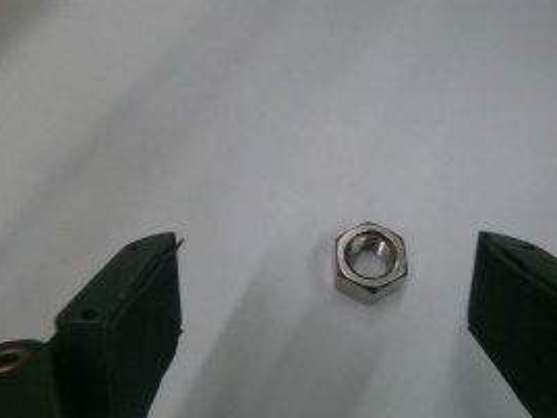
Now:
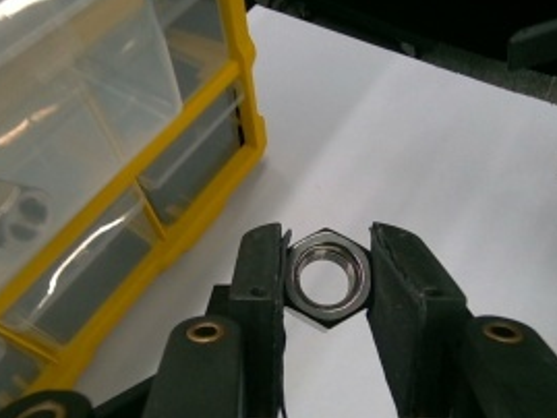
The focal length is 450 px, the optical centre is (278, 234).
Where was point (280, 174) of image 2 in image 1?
out of view
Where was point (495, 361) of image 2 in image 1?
on the gripper
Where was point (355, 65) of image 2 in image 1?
out of view
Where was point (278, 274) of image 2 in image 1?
on the gripper
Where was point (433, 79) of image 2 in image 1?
out of view
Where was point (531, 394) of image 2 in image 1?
on the gripper
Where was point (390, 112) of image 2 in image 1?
out of view
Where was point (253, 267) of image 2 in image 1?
on the gripper
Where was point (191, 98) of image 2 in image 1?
out of view
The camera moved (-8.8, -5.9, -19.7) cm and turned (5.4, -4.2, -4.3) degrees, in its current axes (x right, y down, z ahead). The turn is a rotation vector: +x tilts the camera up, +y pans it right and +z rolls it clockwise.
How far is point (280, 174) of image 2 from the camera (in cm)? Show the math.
Match in image 1: out of view, so can't triangulate
Depth by eye ≈ 42.8 cm
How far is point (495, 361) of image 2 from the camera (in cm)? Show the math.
Match in image 1: it moves with the camera, so can't triangulate
Depth by eye ≈ 6.3 cm
